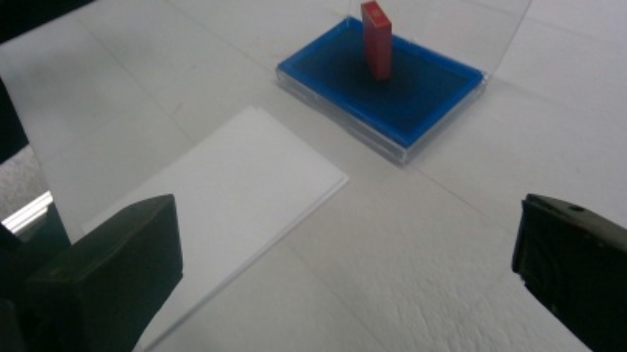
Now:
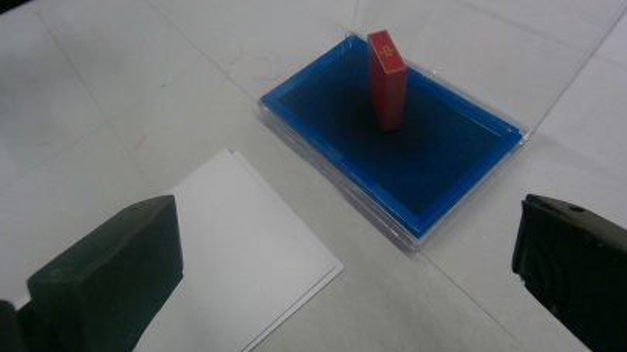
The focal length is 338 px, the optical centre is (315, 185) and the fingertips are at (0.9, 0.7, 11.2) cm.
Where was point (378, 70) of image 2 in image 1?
[370, 29]
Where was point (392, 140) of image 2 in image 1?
[384, 87]
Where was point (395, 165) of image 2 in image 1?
[387, 102]
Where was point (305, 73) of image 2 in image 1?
[313, 46]
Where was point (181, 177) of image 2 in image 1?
[215, 128]
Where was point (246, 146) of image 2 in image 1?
[267, 104]
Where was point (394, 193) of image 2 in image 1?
[386, 120]
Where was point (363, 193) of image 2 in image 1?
[362, 124]
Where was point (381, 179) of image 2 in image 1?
[376, 113]
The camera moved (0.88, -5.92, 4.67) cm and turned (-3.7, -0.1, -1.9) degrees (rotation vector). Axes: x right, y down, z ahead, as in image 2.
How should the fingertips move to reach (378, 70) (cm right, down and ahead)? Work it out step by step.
In image 1: (370, 29)
Lens distortion: small
Corrected for the turn = (370, 29) rotated by (3.7, 0.1, 1.9) degrees = (378, 4)
Parallax in y = 4 - 70 = -66 px
Pixels from centre = 4 - 185 = -181 px
Depth = (focal length · move down - pixels from centre · move ahead) / parallax = (338 · (-5.92) - (-181) · 4.67) / (-66) = (-2000.96 - (-845.27)) / (-66) = -1155.69 / (-66) = 17.5 cm
Right of the camera = (x - centre x) · depth / focal length = (378 - 315) · 17.5 / 338 = 3.3 cm
Down from the camera = (y - centre y) · depth / focal length = (70 - 185) · 17.5 / 338 = -6.0 cm
From the fingertips = (right, down, depth) - fingertips = (3.3, -6.0, 17.5) - (0.9, 0.7, 11.2) = (2.4, -6.7, 6.3) cm
Between the fingers? no
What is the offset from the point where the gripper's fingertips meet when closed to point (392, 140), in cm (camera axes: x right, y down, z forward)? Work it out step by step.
In image 1: (384, 87)
Lens distortion: small
Corrected for the turn = (384, 87) rotated by (3.7, 0.1, 1.9) degrees = (390, 65)
Parallax in y = 65 - 140 = -75 px
Pixels from centre = 65 - 185 = -120 px
Depth = (focal length · move down - pixels from centre · move ahead) / parallax = (338 · (-5.92) - (-120) · 4.67) / (-75) = (-2000.96 - (-560.4)) / (-75) = -1440.56 / (-75) = 19.2 cm
Right of the camera = (x - centre x) · depth / focal length = (392 - 315) · 19.2 / 338 = 4.4 cm
Down from the camera = (y - centre y) · depth / focal length = (140 - 185) · 19.2 / 338 = -2.6 cm
From the fingertips = (right, down, depth) - fingertips = (4.4, -2.6, 19.2) - (0.9, 0.7, 11.2) = (3.5, -3.3, 8.0) cm
Between the fingers? no
